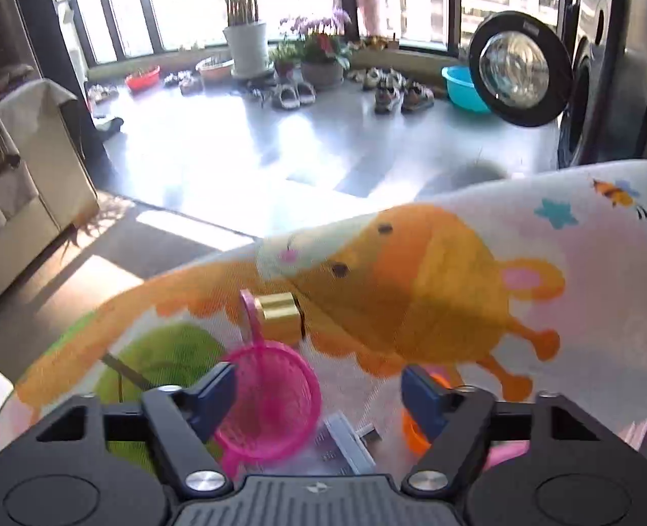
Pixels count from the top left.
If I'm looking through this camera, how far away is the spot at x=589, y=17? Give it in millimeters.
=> 734 millimeters
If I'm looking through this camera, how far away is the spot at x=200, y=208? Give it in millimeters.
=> 1392 millimeters
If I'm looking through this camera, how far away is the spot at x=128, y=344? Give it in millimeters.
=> 318 millimeters
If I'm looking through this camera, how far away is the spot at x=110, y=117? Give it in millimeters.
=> 2148 millimeters
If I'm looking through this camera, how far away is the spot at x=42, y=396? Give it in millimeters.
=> 291 millimeters
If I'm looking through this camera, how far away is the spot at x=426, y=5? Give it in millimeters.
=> 1881 millimeters
